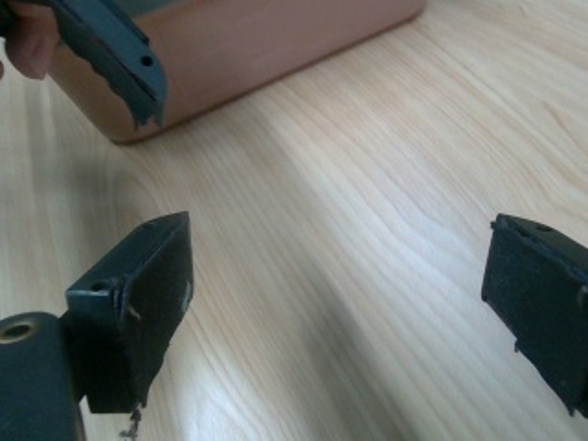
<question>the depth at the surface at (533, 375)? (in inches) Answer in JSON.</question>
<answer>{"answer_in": 5.7}</answer>
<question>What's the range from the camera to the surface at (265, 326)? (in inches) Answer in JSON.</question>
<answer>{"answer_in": 6.8}</answer>
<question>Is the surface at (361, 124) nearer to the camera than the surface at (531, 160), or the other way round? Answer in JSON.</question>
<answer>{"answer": "surface at (531, 160)"}</answer>
